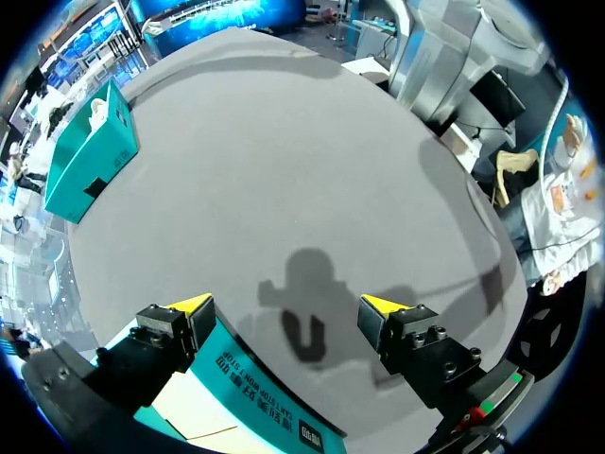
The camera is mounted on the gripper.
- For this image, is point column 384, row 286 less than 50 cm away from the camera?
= Yes
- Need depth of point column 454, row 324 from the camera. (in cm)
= 26.2
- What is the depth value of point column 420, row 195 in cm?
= 33.1
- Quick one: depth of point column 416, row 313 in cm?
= 6.9
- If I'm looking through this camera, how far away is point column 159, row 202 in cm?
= 32.2
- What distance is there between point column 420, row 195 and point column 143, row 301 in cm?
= 56.1
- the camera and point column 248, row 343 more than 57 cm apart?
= No
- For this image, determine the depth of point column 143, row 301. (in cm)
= 27.0
